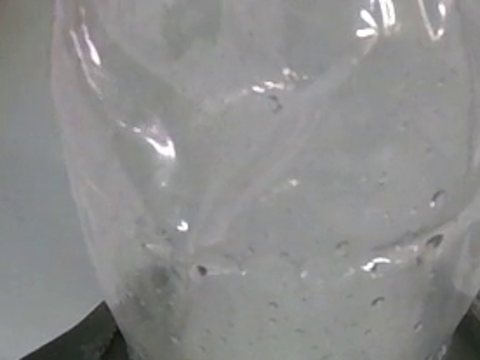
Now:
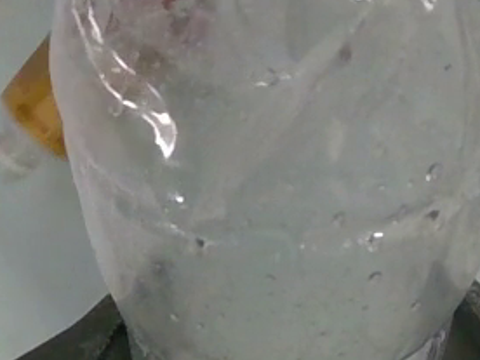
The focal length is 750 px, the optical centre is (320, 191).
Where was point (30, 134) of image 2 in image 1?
out of view
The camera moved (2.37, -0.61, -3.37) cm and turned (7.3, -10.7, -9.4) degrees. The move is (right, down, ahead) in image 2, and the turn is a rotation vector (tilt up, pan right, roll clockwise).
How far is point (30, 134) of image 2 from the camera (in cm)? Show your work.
Match in image 1: out of view, so can't triangulate
Depth by eye ≈ 47.6 cm
